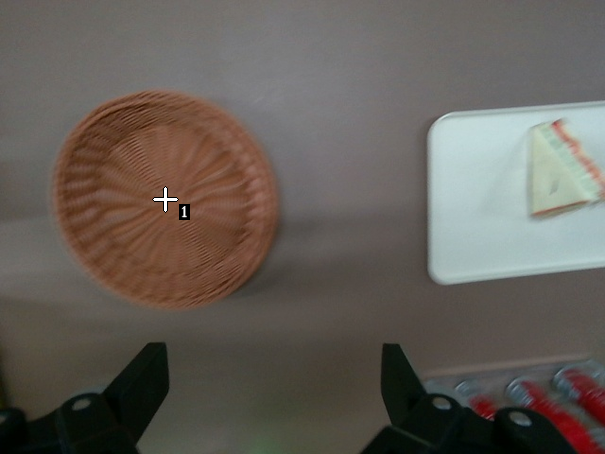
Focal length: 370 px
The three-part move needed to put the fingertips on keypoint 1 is 18.8 cm left, 3.8 cm up and 38.1 cm forward.
